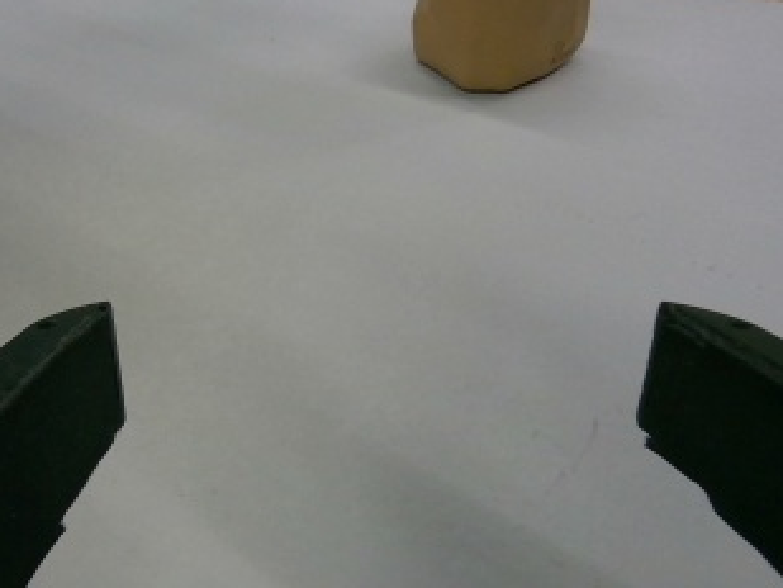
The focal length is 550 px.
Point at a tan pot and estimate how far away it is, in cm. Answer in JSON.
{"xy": [497, 29], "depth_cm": 23.8}
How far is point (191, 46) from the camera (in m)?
0.318
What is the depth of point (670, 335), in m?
0.083
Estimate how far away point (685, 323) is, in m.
0.082
